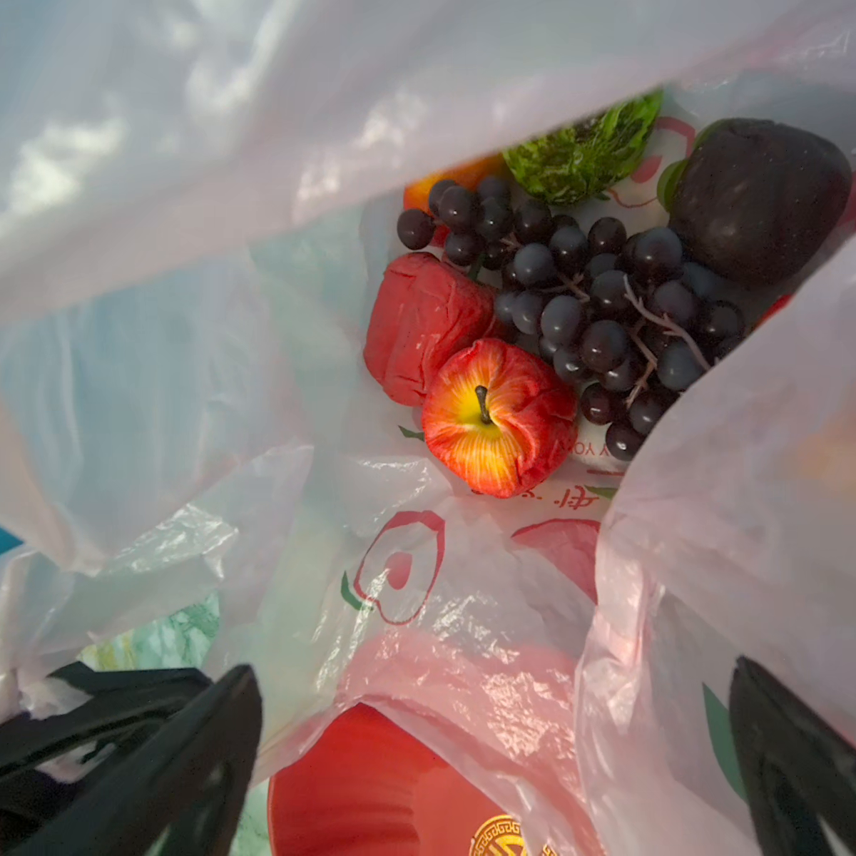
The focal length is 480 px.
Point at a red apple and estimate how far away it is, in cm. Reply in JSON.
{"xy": [499, 419], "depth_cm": 19.8}
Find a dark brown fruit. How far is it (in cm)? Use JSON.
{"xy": [759, 197], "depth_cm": 17.2}
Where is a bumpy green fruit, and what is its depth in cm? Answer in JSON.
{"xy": [584, 155], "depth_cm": 22.0}
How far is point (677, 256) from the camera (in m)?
0.185
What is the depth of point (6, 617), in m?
0.146
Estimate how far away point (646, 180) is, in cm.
24.1
